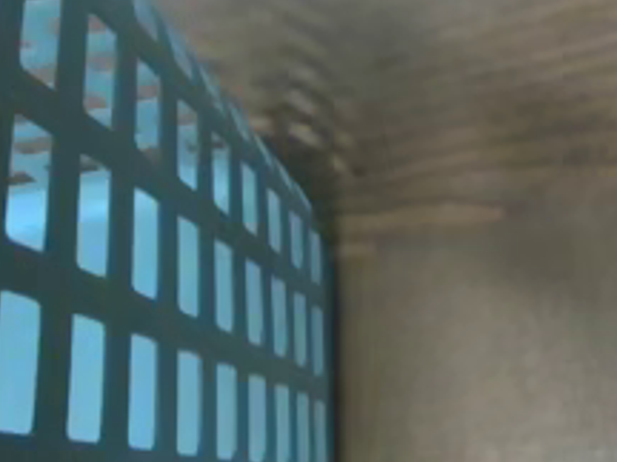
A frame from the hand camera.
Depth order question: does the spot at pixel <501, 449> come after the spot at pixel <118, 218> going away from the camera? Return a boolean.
True
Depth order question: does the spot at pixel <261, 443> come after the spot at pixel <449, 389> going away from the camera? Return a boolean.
False
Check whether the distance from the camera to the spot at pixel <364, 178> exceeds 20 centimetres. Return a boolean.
True
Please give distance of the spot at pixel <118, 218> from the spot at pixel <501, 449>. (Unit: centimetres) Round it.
21 centimetres.
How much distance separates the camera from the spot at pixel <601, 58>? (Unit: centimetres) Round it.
39 centimetres.
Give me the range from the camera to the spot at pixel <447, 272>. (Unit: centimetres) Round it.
39 centimetres.
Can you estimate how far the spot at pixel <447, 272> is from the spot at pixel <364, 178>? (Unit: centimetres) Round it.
6 centimetres.
